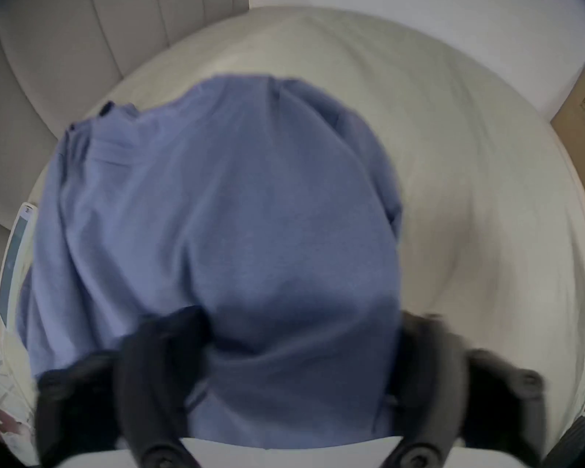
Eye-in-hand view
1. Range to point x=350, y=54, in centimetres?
23 cm
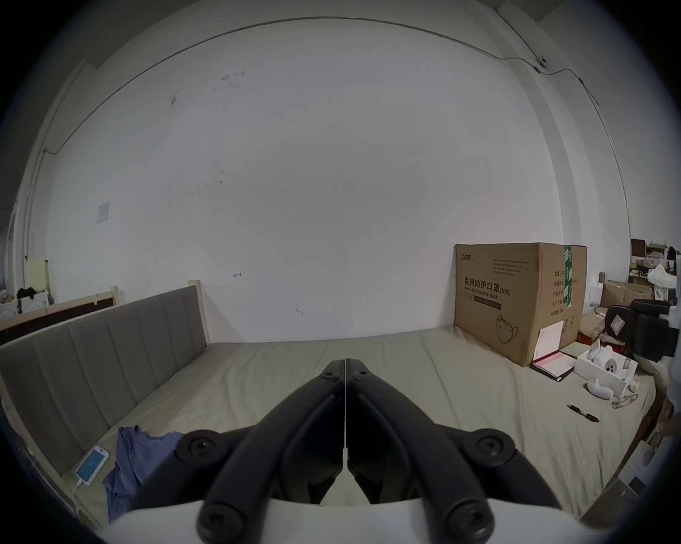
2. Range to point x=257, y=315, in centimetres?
109 cm
